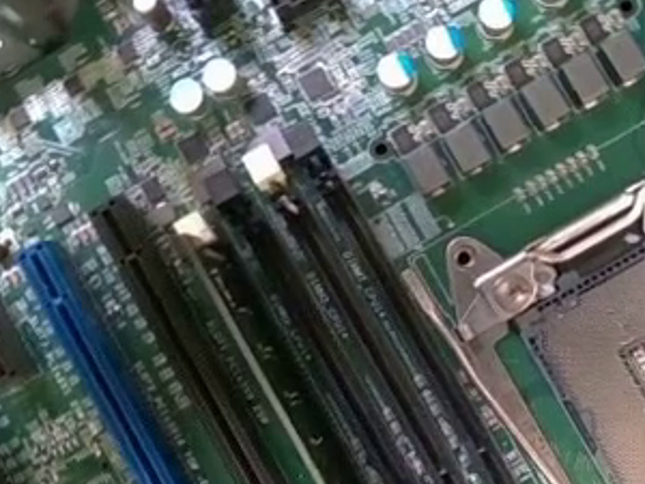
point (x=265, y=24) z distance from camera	20.9 cm
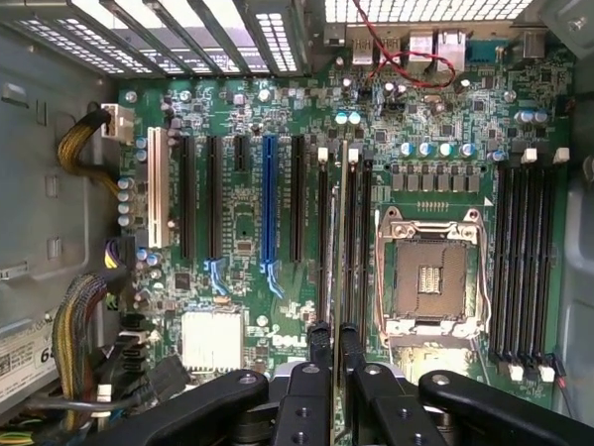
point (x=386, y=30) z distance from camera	24.2 cm
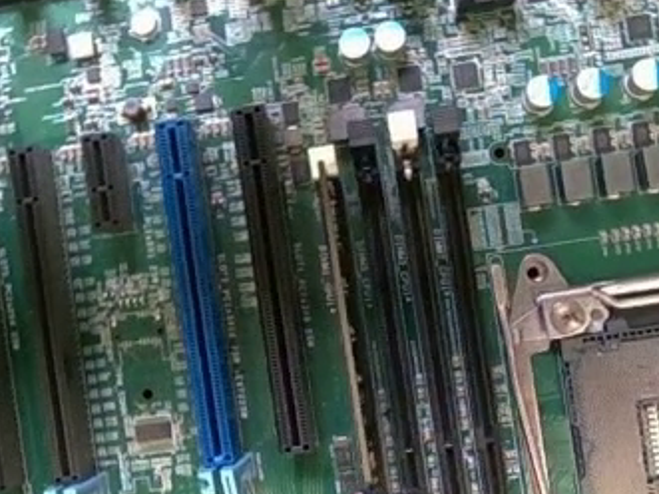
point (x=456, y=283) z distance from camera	19.9 cm
